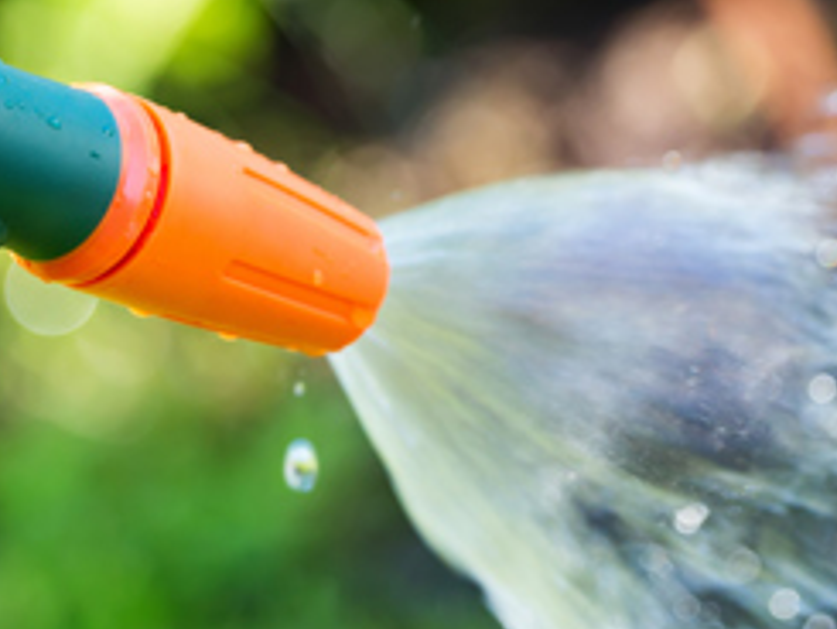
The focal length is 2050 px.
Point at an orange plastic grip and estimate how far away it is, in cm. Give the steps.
Position in the image: (227, 241)
Endpoints: (121, 199), (380, 302)
Apparent size = √((380 - 121)² + (302 - 199)²) = 279 px
Actual size ≈ 4.9 cm
Depth = focal length · actual size / apparent size = 2050 · 4.9 / 279 = 36.0 cm
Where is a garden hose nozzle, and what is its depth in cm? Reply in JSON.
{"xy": [111, 199], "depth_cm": 34.6}
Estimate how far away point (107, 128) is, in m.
0.345
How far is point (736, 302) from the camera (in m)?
0.477
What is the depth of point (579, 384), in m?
0.450
